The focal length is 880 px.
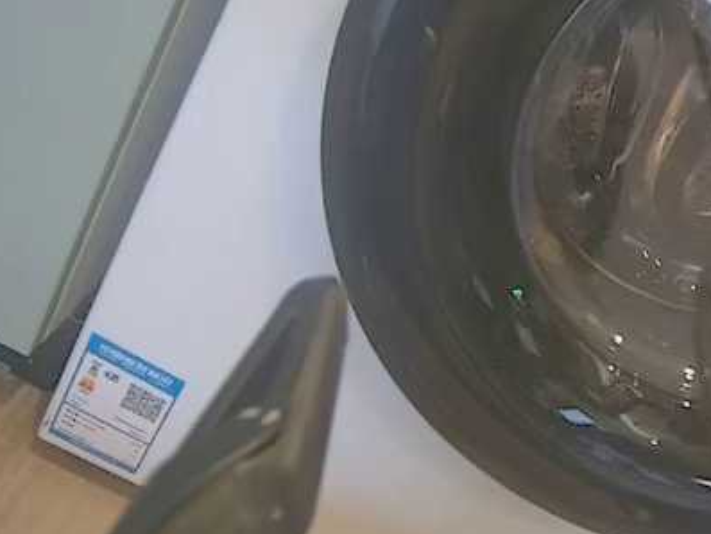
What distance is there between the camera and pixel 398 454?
582 mm

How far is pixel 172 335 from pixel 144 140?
129 mm

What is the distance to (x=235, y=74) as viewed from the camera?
0.463 m

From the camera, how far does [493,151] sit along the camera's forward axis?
0.452 meters

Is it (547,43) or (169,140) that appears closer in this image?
(547,43)

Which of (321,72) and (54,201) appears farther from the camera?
(54,201)

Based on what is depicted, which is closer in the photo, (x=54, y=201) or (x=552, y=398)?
(x=552, y=398)

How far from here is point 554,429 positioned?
499 millimetres

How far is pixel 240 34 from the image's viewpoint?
1.480 feet

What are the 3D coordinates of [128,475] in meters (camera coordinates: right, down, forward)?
(-0.152, 0.142, 0.665)

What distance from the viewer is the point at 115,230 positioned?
552 mm

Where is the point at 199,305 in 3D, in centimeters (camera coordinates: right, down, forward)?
(-8.9, 2.2, 55.6)

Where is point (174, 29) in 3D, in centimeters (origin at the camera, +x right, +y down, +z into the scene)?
(-9.1, -12.2, 46.6)

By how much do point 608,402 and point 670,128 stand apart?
0.531ft

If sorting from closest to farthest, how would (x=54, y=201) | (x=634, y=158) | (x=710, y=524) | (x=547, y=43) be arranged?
1. (x=547, y=43)
2. (x=634, y=158)
3. (x=710, y=524)
4. (x=54, y=201)

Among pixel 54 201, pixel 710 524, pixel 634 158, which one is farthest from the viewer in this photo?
pixel 54 201

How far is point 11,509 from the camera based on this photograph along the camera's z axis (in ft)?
2.137

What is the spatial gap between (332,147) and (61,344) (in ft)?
0.892

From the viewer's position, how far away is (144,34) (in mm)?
473

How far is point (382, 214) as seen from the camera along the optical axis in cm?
45.6

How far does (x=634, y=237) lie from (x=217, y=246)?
0.237 meters

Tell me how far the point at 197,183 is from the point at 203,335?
106 mm

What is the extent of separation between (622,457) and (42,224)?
1.206 feet
